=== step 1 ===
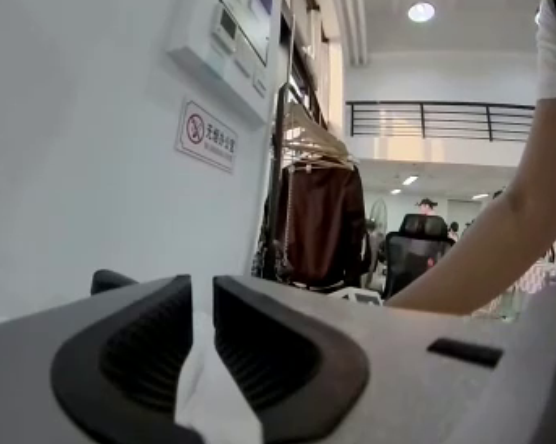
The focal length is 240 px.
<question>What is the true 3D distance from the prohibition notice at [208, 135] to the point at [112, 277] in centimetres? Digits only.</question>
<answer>39.9</answer>
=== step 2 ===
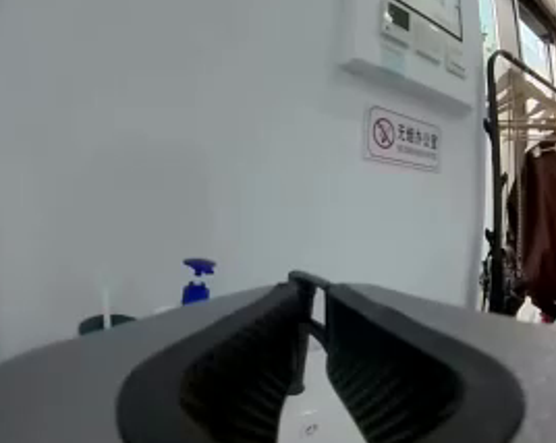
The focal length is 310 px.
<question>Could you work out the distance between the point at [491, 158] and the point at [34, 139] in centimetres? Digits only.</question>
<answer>99.3</answer>
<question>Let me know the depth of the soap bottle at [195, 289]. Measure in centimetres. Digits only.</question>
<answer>38.3</answer>
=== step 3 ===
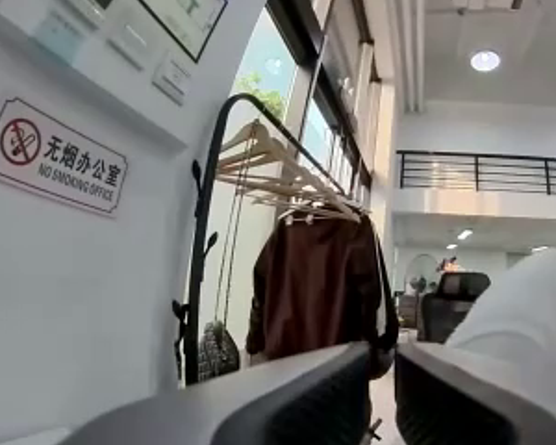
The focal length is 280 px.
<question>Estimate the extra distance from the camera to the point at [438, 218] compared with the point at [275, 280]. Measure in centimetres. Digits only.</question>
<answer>350.3</answer>
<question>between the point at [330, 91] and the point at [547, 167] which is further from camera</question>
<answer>point at [547, 167]</answer>
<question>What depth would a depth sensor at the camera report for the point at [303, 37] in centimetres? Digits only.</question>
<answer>167.9</answer>
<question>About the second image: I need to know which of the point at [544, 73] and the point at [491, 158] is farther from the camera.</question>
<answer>point at [544, 73]</answer>
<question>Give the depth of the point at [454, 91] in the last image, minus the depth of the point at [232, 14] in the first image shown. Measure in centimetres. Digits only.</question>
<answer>436.4</answer>
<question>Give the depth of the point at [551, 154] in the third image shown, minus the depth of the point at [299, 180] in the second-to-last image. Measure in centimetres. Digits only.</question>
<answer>315.2</answer>
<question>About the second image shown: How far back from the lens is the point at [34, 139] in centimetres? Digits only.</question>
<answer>35.7</answer>
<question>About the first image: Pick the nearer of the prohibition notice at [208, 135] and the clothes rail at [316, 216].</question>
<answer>prohibition notice</answer>
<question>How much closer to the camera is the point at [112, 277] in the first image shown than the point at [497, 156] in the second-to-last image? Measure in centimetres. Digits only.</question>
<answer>46.3</answer>
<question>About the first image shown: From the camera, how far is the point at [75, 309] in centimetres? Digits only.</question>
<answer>6.7</answer>
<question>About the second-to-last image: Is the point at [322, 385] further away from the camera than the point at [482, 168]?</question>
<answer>no</answer>
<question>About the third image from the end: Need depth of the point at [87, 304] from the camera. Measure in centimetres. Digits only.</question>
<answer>7.2</answer>
